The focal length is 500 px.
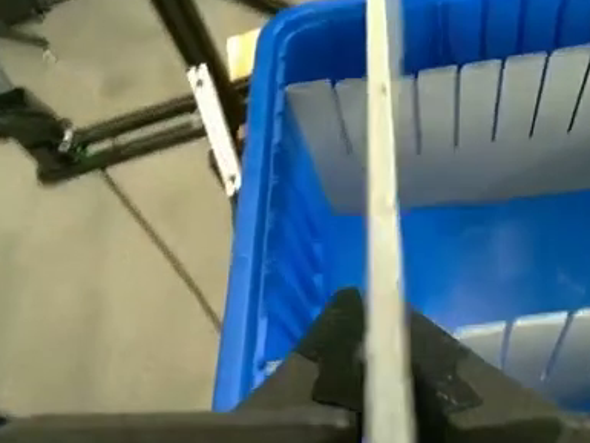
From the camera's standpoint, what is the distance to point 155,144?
2.111 ft

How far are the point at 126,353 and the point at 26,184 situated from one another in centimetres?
84.0

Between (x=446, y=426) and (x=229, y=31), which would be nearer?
(x=446, y=426)

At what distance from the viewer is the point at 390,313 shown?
78mm

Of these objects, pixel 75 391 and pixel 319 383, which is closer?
pixel 319 383

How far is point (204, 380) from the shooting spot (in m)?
1.246

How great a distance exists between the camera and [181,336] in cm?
132.9

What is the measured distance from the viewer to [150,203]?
1.605 metres

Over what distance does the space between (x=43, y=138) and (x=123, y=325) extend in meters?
0.894

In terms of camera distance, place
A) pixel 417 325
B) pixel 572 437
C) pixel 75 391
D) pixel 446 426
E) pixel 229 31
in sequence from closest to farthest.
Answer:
pixel 572 437 < pixel 446 426 < pixel 417 325 < pixel 75 391 < pixel 229 31

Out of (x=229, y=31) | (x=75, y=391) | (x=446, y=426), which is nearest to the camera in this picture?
(x=446, y=426)

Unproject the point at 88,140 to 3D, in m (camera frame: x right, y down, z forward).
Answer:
(-0.268, -0.106, 0.653)

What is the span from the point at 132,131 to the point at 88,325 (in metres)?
0.932

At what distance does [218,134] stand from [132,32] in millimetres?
1815

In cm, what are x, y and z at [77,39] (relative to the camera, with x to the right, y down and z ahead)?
(-96.2, -80.9, 222.2)

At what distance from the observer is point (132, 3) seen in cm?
227.1

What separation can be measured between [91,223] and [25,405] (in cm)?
56.6

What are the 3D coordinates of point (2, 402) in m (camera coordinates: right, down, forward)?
(-0.789, 0.488, 1.361)

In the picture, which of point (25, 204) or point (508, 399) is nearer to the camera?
point (508, 399)

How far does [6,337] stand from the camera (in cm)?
146.8

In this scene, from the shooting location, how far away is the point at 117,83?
196.7 cm

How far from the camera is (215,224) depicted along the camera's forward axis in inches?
58.83

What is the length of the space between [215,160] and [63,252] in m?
1.190
